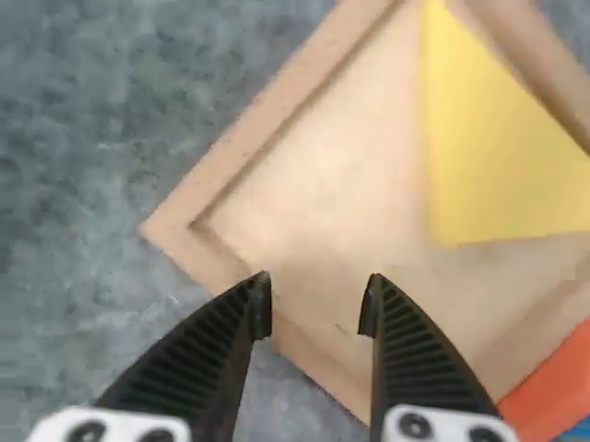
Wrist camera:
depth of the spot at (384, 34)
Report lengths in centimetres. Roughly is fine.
About 12 cm.

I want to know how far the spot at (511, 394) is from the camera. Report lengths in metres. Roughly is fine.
About 0.14 m.

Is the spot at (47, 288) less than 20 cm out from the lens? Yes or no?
Yes.

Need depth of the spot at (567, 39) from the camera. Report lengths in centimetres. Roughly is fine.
About 13 cm.

